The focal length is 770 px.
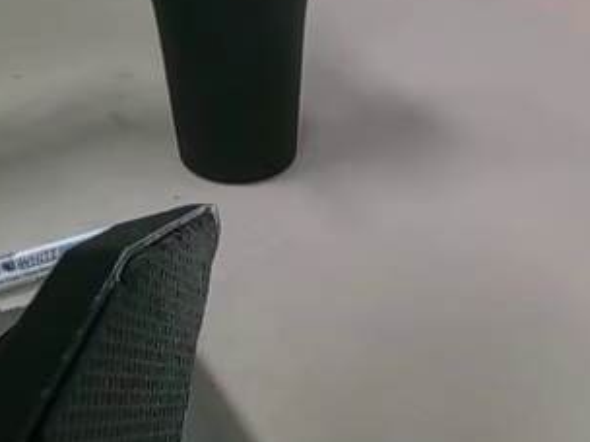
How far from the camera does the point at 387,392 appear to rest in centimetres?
27.7

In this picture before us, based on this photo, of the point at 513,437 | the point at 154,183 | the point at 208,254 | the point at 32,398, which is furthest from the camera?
the point at 154,183

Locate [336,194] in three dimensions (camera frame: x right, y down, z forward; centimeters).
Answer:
(2.1, -1.3, 37.4)

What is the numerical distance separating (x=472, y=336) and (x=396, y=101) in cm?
19.2

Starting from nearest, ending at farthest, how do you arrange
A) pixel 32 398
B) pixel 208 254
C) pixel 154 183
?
pixel 32 398, pixel 208 254, pixel 154 183

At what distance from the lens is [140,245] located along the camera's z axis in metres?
0.081

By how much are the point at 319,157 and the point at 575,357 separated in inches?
6.74

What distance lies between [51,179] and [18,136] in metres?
0.047

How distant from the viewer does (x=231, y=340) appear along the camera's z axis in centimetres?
30.0

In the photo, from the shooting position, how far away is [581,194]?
0.374 metres

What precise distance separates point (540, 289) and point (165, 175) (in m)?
0.187

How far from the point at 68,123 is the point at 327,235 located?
0.165 meters

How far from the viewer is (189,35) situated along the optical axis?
337 mm

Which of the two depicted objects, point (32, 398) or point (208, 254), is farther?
point (208, 254)

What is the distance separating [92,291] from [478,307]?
0.256 meters

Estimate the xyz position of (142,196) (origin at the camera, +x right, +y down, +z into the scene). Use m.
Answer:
(-0.070, -0.012, 0.372)

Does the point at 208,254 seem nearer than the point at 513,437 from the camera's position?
Yes

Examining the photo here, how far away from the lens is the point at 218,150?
1.219 ft

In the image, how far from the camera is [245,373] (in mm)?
287

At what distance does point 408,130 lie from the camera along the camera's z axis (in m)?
0.423

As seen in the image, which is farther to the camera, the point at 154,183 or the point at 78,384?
the point at 154,183

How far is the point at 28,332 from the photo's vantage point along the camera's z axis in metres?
0.070

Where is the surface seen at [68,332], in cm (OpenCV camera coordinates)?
(-1.9, 0.9, 6.9)
